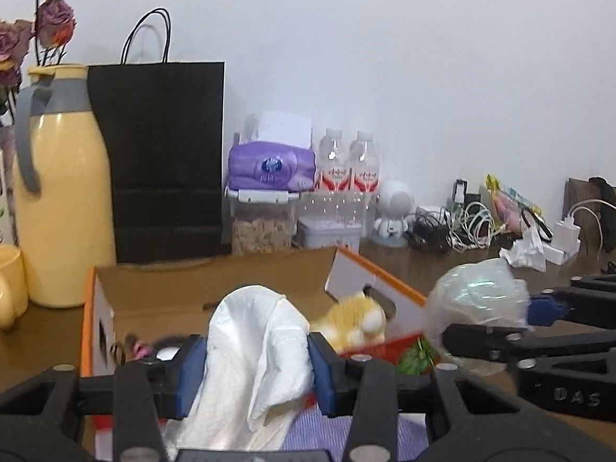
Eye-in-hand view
1. If a sheet slid horizontally across the camera's lens and covered the purple pouch before the plush toy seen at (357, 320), which side did it come in from, right or left?
left
2. A list of the two items meant to run from left to right was accidentally written right to left. Which item heads that mistaken list, the plush toy or the purple pouch?
the plush toy
